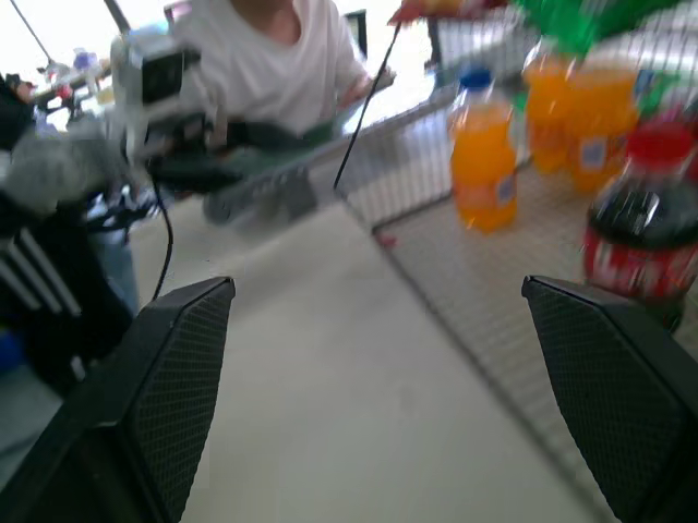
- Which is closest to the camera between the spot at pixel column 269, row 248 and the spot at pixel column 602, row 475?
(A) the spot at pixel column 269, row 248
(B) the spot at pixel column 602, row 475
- B
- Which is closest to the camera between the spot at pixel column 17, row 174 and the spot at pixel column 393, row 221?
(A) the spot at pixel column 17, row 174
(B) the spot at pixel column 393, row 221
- A
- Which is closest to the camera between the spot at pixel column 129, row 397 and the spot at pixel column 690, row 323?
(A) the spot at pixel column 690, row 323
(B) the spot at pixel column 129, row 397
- B
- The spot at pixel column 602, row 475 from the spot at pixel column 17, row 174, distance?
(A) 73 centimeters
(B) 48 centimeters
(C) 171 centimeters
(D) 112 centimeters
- B
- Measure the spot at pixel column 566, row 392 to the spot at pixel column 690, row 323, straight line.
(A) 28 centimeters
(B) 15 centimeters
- A
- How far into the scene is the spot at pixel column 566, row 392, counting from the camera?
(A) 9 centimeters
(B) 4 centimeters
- A
